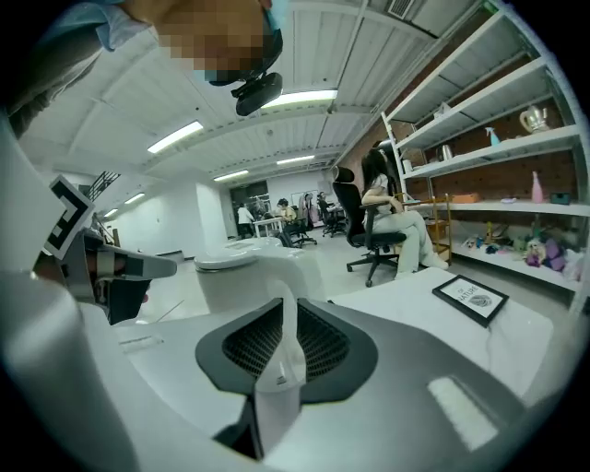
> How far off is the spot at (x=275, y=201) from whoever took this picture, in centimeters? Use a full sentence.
Along the camera's viewing axis, the spot at (x=275, y=201) is 490 centimetres out.
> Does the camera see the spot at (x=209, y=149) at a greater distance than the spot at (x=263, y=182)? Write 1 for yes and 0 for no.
0
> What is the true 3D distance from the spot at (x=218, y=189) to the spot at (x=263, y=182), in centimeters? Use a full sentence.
The vector from the spot at (x=218, y=189) to the spot at (x=263, y=182) has a length of 180 centimetres.
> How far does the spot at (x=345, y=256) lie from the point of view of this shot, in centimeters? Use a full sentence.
Judging by eye, the spot at (x=345, y=256) is 194 centimetres from the camera.
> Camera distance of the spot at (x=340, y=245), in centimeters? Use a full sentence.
The range from the camera to the spot at (x=340, y=245) is 258 centimetres.
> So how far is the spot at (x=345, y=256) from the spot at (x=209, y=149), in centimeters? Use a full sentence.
The direct distance between the spot at (x=345, y=256) and the spot at (x=209, y=149) works out to 389 centimetres.
